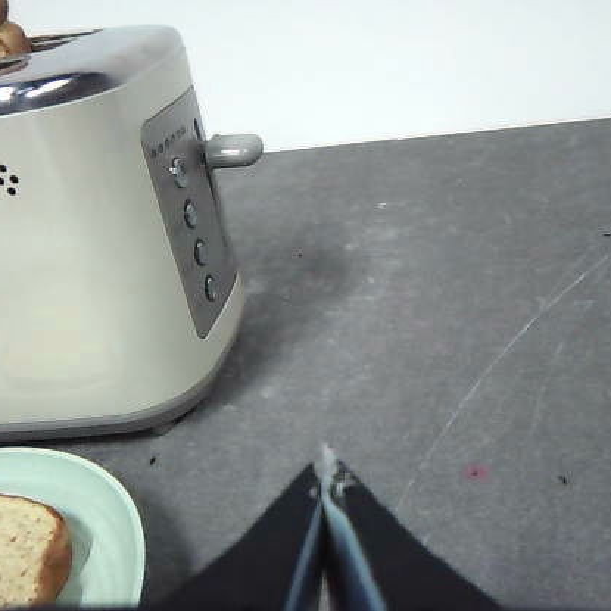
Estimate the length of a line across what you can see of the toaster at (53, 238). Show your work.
Physical size ≈ 21.3 cm
Edges: (53, 36), (53, 436)
Apparent size = 436 − 36 = 400 px
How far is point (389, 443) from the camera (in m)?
0.323
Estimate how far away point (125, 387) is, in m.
0.329
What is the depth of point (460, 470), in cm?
30.2
